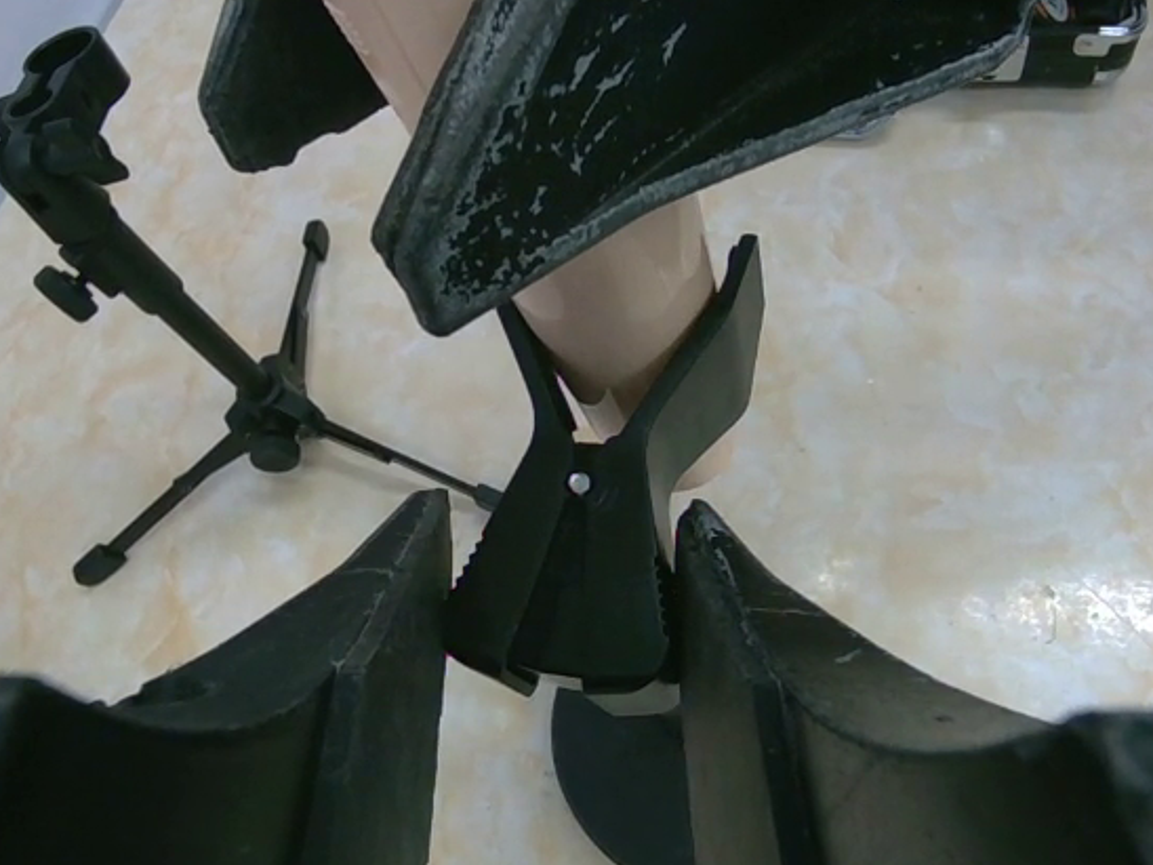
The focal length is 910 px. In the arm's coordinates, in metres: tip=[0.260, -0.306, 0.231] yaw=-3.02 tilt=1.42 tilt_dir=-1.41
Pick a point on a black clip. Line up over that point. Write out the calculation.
Black clip: at (554, 605)
Spot straight below the gripper: (559, 524)
Gap right in the picture: about 0.002 m
Gap up in the picture: about -0.016 m
Picture right, in the arm's axes = (cos(yaw), sin(yaw)) = (cos(-3.02), sin(-3.02)) = (-0.993, -0.121)
Picture up, in the arm's axes = (-sin(yaw), cos(yaw)) = (0.121, -0.993)
Move = gap right * picture right + gap up * picture up = 0.002 * (-0.993, -0.121) + (-0.016) * (0.121, -0.993) = (-0.004, 0.016) m
Target = tip + move = (0.260, -0.306) + (-0.004, 0.016) = (0.256, -0.290) m
Distance to move = sqrt((-0.004)^2 + 0.016^2) = 0.016 m
Already lined up (within 0.02 m)? 0.016 < 0.02, so yes
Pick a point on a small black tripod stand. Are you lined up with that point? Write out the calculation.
Small black tripod stand: at (51, 163)
Spot straight below the gripper: (559, 524)
Gap right in the picture: about -0.166 m
Gap up in the picture: about 0.147 m
Picture right, in the arm's axes = (cos(yaw), sin(yaw)) = (cos(-3.02), sin(-3.02)) = (-0.993, -0.121)
Picture up, in the arm's axes = (-sin(yaw), cos(yaw)) = (0.121, -0.993)
Move = gap right * picture right + gap up * picture up = -0.166 * (-0.993, -0.121) + 0.147 * (0.121, -0.993) = (0.183, -0.126) m
Target = tip + move = (0.260, -0.306) + (0.183, -0.126) = (0.443, -0.432) m
Distance to move = sqrt(0.183^2 + (-0.126)^2) = 0.222 m
Lined up (within 0.02 m)? 0.222 >= 0.02, so no
